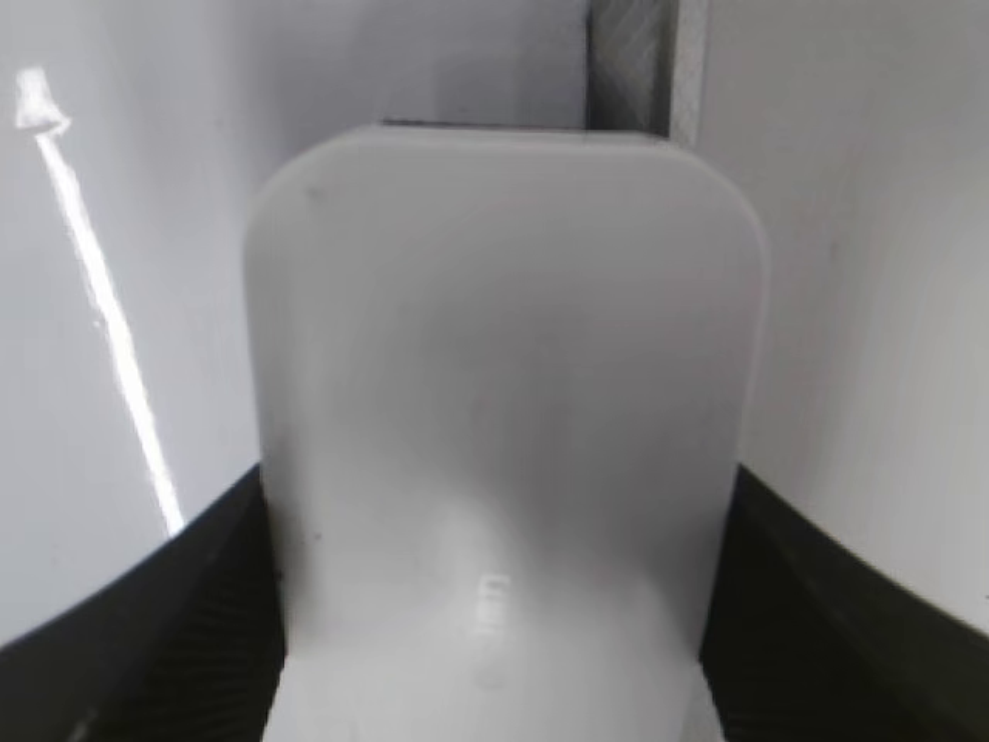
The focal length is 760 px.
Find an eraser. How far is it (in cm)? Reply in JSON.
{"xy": [495, 512], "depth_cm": 9.8}
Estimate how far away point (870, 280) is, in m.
0.149
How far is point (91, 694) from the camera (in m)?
0.062
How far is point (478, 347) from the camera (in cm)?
9.1
